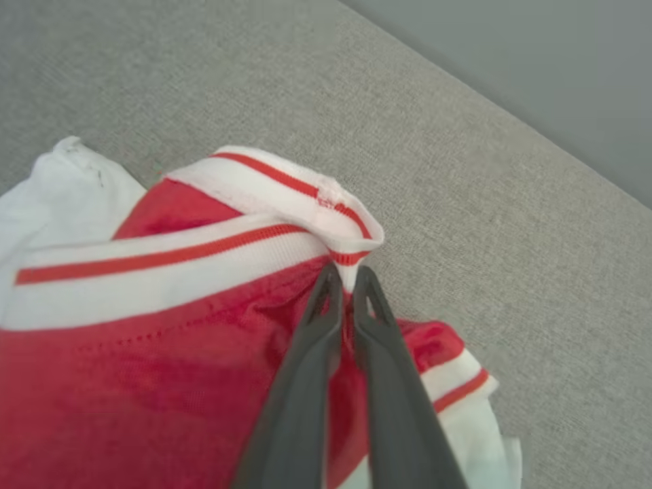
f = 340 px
Does the spot at pixel (333, 56) or the spot at pixel (472, 326) sit farther from the camera?
Answer:
The spot at pixel (333, 56) is further away.
What's the distance to the spot at pixel (413, 137) from the camera position? Roughly is fine.
Answer:
It's 177 millimetres away.
How far back from the lens is the spot at pixel (554, 255)? Roughly is fine.
Answer:
171 millimetres or so.
How far does the spot at pixel (405, 242) lie from the point of view of this shot? Roughly is fine.
Answer:
Roughly 159 millimetres.
What's the distance from my viewpoint to the spot at pixel (481, 274)? Roughly is fine.
Answer:
I'd estimate 161 millimetres.
Judging from the image, how far is the spot at pixel (481, 274) from the spot at pixel (405, 242)? Roughly is fine.
Answer:
It's about 42 millimetres.
